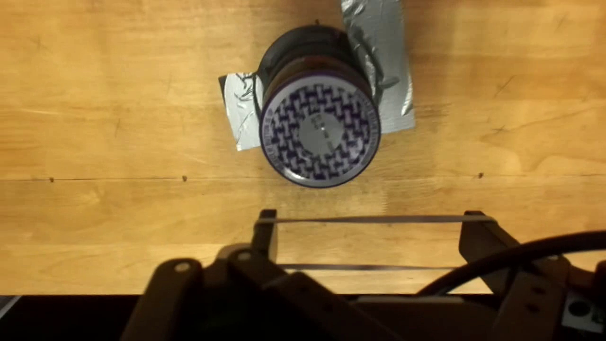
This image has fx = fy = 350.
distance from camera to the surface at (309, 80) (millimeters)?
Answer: 170
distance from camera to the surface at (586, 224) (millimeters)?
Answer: 354
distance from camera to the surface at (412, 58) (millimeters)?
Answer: 294
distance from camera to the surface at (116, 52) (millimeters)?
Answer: 297
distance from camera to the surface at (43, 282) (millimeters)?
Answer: 397
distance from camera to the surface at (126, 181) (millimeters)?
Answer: 346
